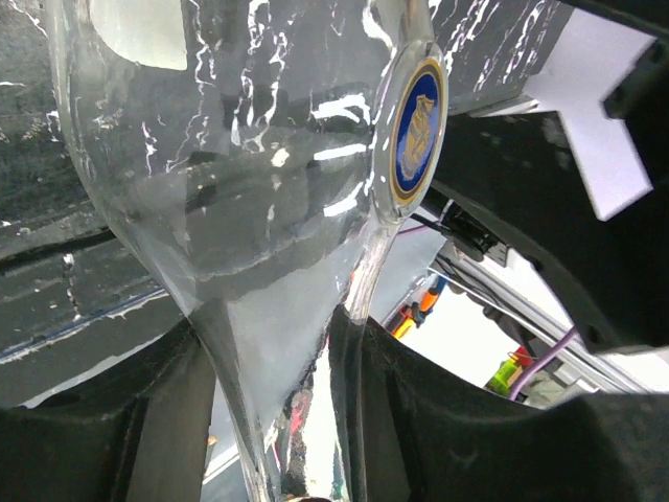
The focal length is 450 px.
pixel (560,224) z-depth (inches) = 7.0
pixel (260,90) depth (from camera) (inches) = 2.9
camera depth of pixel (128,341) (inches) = 13.5
